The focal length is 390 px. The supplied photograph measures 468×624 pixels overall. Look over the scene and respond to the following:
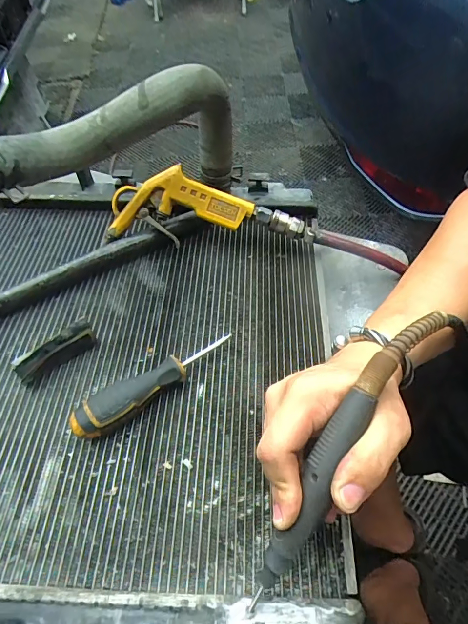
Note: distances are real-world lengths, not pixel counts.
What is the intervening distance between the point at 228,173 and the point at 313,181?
1118 millimetres

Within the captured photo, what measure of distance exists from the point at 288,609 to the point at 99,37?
2769 mm

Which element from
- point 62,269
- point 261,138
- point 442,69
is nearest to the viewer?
point 62,269

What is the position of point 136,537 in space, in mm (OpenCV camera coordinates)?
(-70, 163, 277)

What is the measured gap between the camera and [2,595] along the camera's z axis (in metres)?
0.250

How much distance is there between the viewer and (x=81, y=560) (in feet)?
0.883

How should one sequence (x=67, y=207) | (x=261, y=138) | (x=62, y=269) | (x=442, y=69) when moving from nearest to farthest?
(x=62, y=269) < (x=67, y=207) < (x=442, y=69) < (x=261, y=138)

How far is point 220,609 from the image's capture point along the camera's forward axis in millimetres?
243

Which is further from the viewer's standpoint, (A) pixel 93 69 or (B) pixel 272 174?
(A) pixel 93 69

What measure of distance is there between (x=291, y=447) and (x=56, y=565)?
0.621 ft

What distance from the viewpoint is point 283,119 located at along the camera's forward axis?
1727 millimetres

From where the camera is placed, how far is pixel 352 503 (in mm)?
221

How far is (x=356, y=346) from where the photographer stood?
30.9 centimetres

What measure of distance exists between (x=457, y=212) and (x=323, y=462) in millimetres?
278

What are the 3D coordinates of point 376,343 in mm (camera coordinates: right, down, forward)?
(111, 25, 301)

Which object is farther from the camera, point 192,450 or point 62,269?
point 62,269

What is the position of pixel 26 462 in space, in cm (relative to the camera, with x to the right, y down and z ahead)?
(-16.8, 12.2, 31.2)

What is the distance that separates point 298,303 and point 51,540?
0.289 metres

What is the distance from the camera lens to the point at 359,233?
4.377 ft

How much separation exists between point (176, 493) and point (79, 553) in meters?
0.077

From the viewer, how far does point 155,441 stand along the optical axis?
0.317 metres

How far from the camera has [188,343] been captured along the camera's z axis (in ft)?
1.226

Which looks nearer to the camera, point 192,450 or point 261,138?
point 192,450
